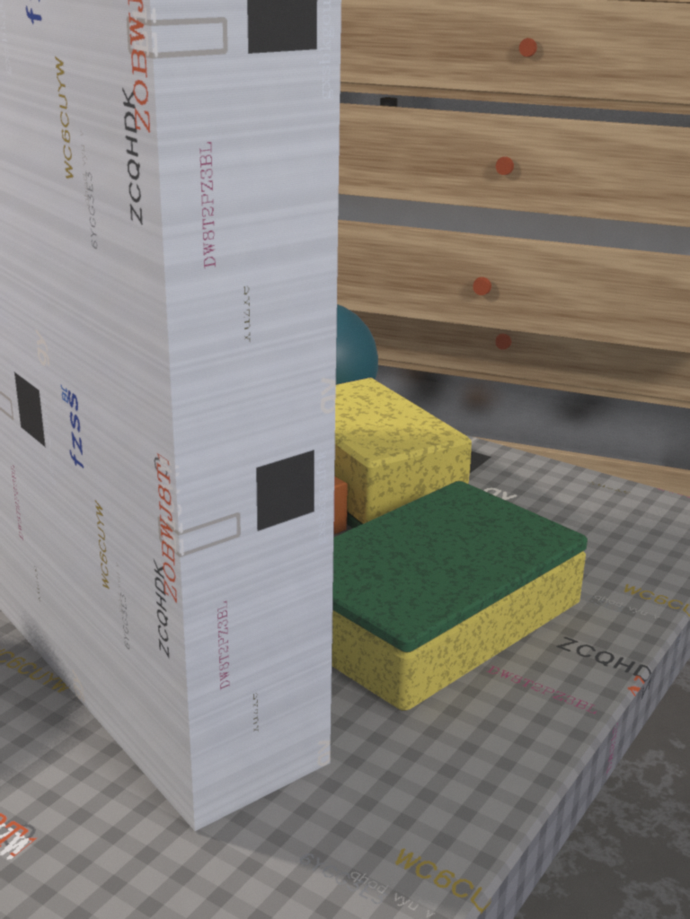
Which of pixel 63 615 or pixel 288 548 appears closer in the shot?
pixel 288 548

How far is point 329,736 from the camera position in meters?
0.37

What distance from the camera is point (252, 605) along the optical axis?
0.33 meters

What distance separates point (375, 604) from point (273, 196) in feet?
0.57

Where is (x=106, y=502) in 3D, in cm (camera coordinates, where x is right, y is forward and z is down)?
(-7.1, 33.4, 1.3)

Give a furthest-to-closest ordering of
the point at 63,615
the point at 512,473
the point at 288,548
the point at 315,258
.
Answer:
the point at 512,473 > the point at 63,615 > the point at 288,548 > the point at 315,258

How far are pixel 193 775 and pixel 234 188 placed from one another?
6.84 inches

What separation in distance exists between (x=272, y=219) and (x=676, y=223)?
1491mm

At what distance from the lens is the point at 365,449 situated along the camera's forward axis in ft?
1.66

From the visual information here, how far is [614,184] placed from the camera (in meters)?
1.66

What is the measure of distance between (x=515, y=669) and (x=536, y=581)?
0.115ft

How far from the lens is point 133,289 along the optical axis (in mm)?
284

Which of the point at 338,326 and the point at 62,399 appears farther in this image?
the point at 338,326

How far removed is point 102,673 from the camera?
0.38 metres

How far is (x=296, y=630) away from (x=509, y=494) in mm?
234

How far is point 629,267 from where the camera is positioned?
160.4 cm

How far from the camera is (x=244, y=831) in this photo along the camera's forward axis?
347 mm

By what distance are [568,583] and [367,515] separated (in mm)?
99

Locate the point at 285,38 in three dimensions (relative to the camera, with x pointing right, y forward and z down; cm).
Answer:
(-1.4, 26.6, -10.0)

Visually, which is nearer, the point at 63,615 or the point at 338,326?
the point at 63,615

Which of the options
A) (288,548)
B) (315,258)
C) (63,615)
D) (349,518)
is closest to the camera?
(315,258)

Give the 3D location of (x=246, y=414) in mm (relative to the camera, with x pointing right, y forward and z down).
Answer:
(-26, 299, -12)

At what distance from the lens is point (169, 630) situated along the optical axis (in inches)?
12.65
